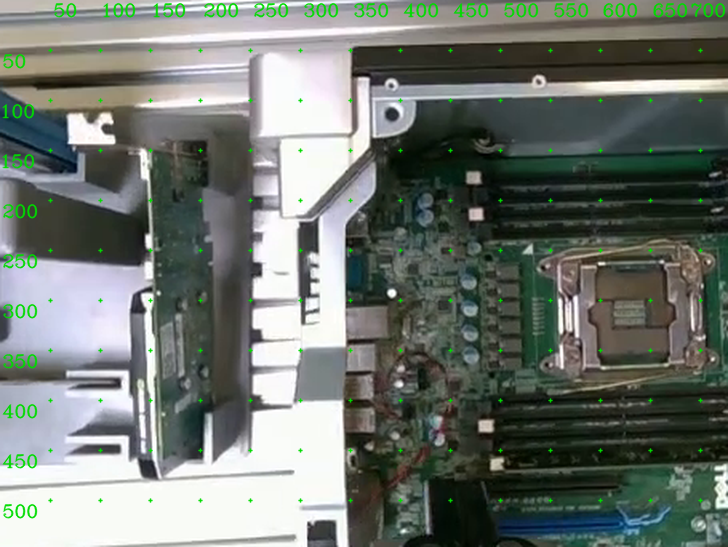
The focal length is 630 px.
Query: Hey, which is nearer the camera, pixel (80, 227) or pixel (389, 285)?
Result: pixel (80, 227)
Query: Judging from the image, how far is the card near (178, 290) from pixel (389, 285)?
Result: 11.4 cm
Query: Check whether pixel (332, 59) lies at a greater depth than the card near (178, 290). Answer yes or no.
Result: no
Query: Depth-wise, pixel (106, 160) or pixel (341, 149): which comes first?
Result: pixel (341, 149)
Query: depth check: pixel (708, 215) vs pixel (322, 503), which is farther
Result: pixel (708, 215)
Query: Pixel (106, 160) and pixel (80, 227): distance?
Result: 7.8 cm
